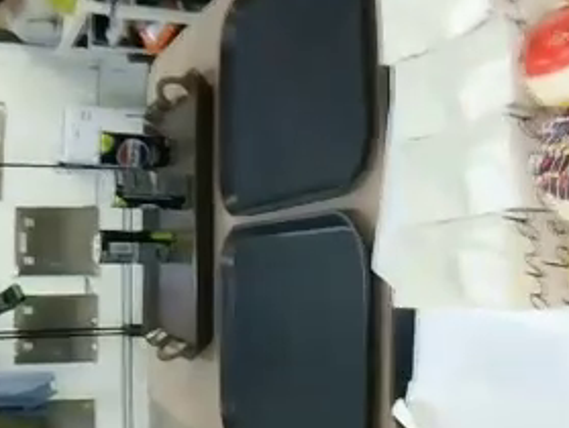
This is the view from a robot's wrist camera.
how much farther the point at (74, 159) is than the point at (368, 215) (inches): 140.2
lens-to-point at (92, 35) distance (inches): 129.8
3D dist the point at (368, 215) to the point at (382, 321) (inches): 3.5
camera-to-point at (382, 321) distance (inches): 22.7
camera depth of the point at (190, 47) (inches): 42.4
